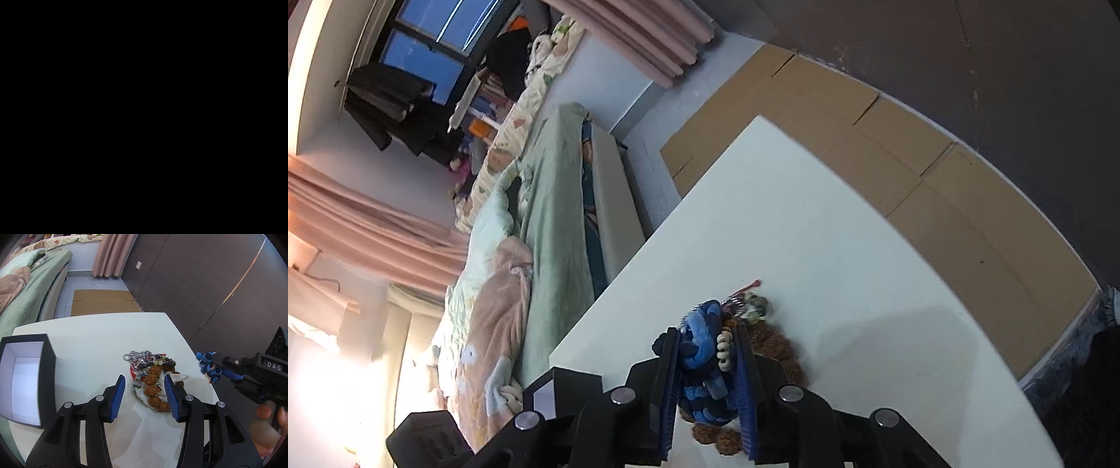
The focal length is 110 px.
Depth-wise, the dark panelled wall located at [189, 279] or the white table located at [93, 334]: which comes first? The white table
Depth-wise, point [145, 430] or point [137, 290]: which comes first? Point [145, 430]
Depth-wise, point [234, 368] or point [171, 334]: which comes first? Point [234, 368]
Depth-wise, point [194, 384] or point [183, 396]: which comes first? Point [183, 396]
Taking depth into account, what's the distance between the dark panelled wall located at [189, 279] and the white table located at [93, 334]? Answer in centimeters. Approximately 70.8 cm
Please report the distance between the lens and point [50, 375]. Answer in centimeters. Approximately 10.9 cm
